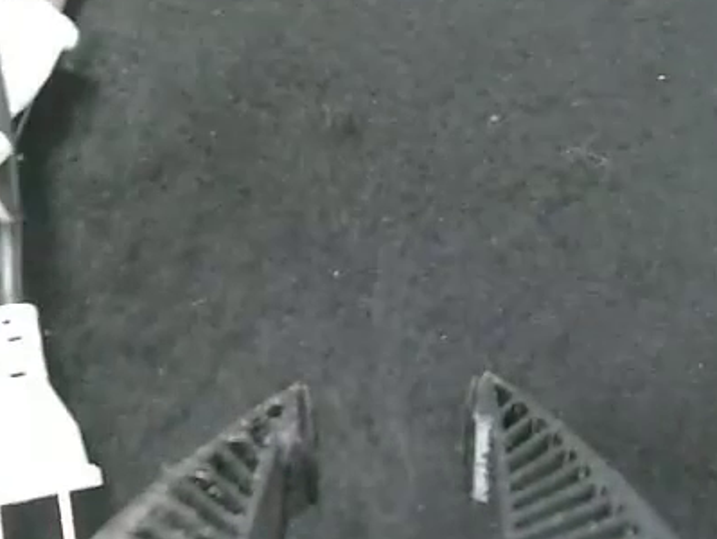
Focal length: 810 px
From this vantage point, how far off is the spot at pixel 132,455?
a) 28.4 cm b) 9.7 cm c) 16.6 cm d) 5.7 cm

c) 16.6 cm

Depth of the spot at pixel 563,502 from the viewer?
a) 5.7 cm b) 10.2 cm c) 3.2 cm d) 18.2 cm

b) 10.2 cm

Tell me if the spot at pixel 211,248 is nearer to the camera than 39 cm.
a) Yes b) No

a) Yes

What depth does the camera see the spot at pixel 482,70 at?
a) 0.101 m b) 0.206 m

b) 0.206 m

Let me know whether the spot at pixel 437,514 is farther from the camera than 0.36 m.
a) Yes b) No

b) No

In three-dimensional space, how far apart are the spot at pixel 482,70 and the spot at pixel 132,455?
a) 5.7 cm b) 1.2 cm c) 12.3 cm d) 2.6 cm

c) 12.3 cm

